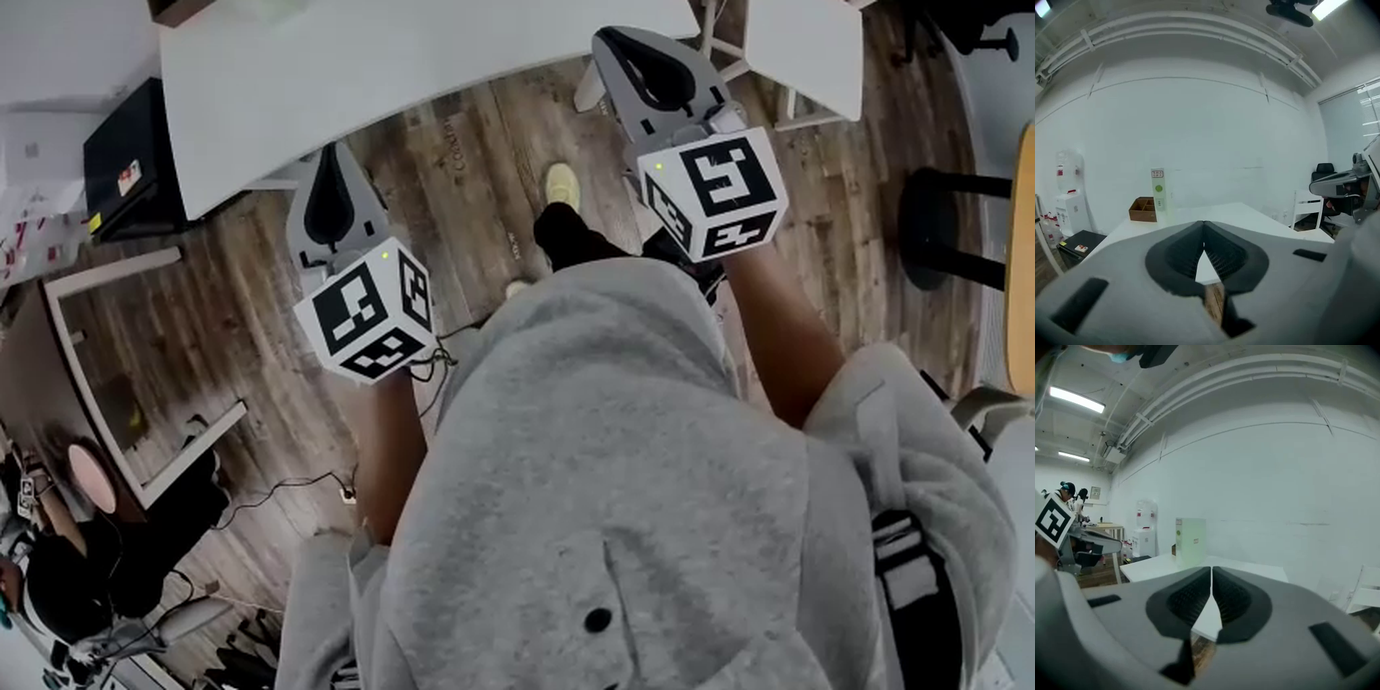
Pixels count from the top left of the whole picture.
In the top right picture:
the spot at pixel (1145, 93) distance to camera - 829 mm
camera range gap the spot at pixel (1211, 78) over the spot at pixel (1237, 223) - 474 mm
depth at the spot at pixel (1157, 126) - 887 mm
depth of the spot at pixel (1182, 94) - 929 mm
est. distance the spot at pixel (1237, 223) to the spot at pixel (1149, 122) - 1135 mm
the spot at pixel (1216, 165) camera distance - 1035 mm
estimated 3D distance, the spot at pixel (1157, 126) to the spot at pixel (1216, 165) - 711 mm
Euclidean the spot at pixel (1182, 94)–the spot at pixel (1145, 93) - 425 mm
